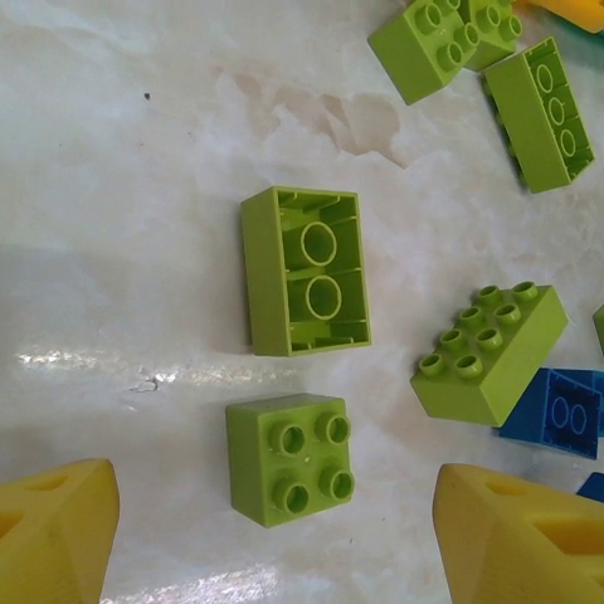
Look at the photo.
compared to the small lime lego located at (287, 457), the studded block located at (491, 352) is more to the right in this shot.
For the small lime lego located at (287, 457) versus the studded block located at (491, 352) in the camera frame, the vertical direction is down.
